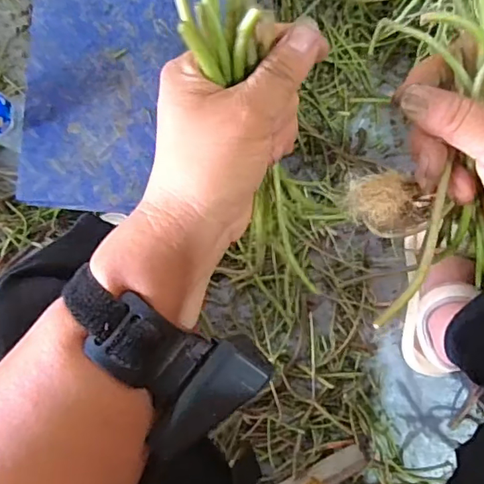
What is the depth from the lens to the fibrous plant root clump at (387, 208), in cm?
32.9
